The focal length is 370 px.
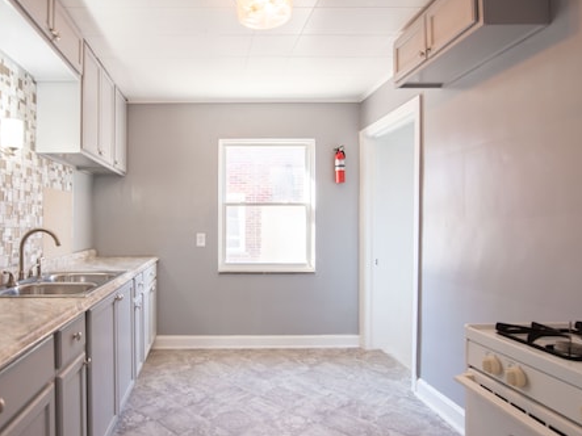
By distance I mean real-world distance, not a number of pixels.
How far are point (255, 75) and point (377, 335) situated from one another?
2.72 m

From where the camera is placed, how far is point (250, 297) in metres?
3.68

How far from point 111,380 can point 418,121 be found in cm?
260

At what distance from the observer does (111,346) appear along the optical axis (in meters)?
1.90

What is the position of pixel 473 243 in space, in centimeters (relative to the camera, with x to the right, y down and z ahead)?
(101, 15, 219)

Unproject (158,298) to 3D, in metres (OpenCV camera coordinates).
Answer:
(-1.34, 0.81, 3.54)

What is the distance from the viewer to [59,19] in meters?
1.90

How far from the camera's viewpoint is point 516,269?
1893 millimetres

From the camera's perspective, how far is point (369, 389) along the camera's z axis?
9.47ft

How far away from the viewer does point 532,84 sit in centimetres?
182

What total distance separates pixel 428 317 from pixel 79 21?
295 centimetres

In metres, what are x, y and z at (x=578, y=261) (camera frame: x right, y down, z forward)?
(1.13, 0.18, 1.60)

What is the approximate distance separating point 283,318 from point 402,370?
1.17 m

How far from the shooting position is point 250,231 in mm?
3758

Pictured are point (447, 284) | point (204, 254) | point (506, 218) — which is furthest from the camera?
point (204, 254)

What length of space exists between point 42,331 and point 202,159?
8.95 feet

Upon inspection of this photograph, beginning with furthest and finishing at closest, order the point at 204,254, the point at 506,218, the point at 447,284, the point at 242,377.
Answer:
the point at 204,254
the point at 242,377
the point at 447,284
the point at 506,218

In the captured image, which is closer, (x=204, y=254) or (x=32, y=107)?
(x=32, y=107)

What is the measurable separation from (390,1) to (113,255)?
3.08 metres

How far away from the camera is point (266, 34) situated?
243 centimetres

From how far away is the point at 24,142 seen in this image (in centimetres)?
216

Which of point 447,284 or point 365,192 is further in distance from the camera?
point 365,192

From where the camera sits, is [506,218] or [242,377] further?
[242,377]
